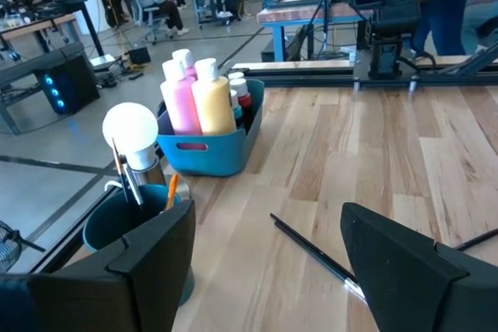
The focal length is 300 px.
On the screen, to get to the blue bin seen at column 219, row 160, which vertical direction does the red paint bottle seen at column 238, row 84 need to take?

down

From the camera's view, is my hand to the left of the red paint bottle seen at column 238, row 84? Return a boolean.

False

Would the blue bin seen at column 219, row 160 have to move left to line up with the gripper? Return a boolean.

False

